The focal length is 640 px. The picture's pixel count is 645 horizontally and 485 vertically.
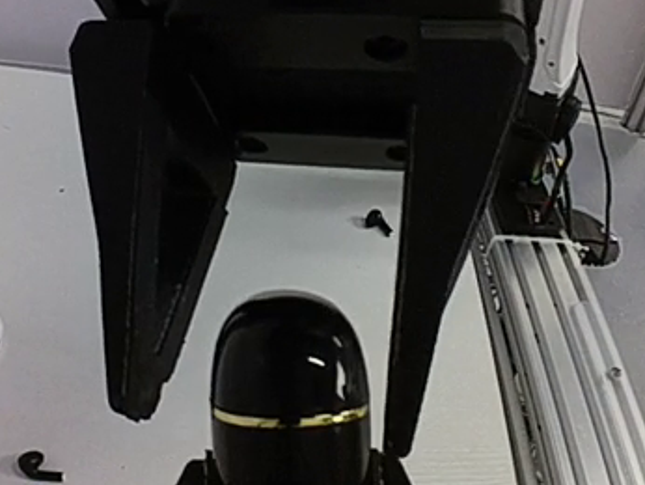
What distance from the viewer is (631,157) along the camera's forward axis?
0.797 m

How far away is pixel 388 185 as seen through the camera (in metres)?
0.675

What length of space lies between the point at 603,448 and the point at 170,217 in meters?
0.425

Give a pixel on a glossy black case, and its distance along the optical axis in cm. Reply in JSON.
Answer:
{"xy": [289, 459], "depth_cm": 7.9}

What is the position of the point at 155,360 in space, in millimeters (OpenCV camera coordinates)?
(-35, 26, 131)

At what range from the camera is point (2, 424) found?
0.391 m

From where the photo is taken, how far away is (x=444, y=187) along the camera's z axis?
11.0 cm

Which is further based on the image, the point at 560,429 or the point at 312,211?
the point at 312,211

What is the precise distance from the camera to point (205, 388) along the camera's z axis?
0.452 metres

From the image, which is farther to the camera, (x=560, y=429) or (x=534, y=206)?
(x=534, y=206)

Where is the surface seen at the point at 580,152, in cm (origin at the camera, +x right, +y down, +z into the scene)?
(34.0, -11.2, 78.3)

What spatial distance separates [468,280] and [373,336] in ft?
0.401

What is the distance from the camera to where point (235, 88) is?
0.143m

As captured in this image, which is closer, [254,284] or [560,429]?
[560,429]

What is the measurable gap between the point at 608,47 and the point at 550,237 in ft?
1.149

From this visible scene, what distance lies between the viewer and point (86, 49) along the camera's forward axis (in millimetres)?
120

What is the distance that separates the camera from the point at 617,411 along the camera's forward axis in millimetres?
472

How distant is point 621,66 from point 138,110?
2.844ft
